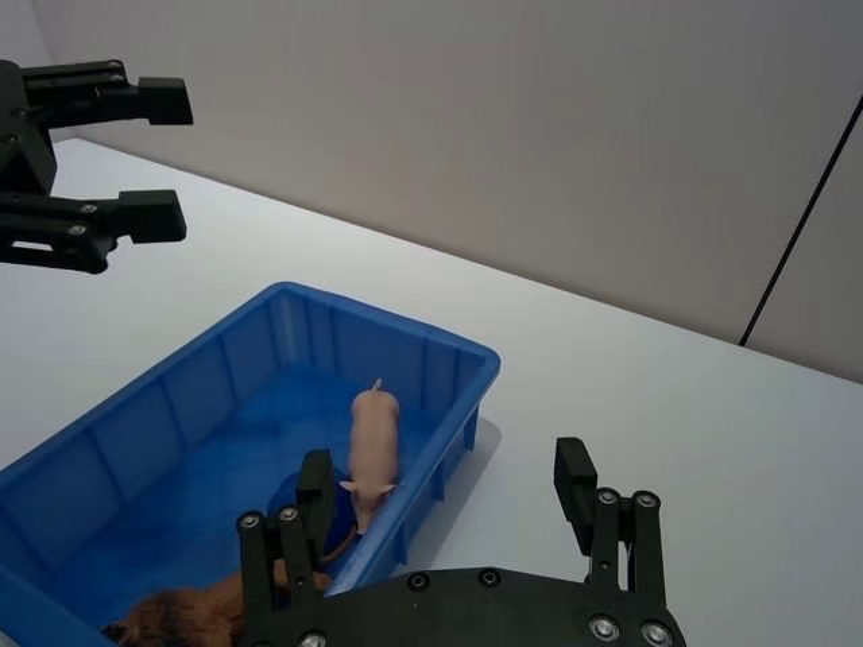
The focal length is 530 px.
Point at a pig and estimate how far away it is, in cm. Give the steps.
Location: (370, 485)
Opposite edges: (351, 454), (396, 461)
Apparent size = √((396 - 351)² + (461 - 454)²) = 46 px
Physical size ≈ 2.5 cm
Distance = focal length × physical size / apparent size = 530 × 2.5 / 46 = 28.8 cm
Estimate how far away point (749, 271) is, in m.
0.435
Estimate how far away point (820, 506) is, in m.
0.331
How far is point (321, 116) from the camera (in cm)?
57.8
